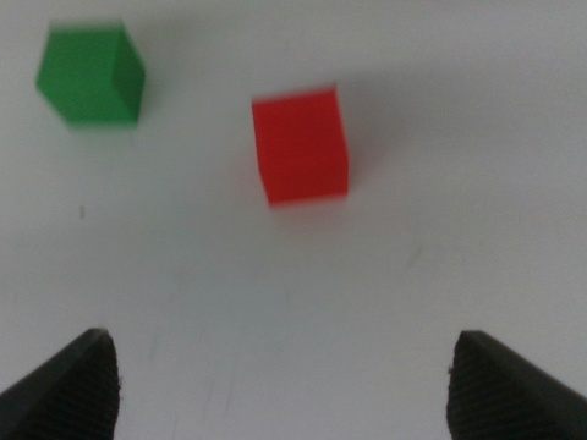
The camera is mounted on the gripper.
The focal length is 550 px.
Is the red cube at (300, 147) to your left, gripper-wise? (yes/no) No
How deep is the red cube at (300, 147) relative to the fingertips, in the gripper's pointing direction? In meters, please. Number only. 0.194
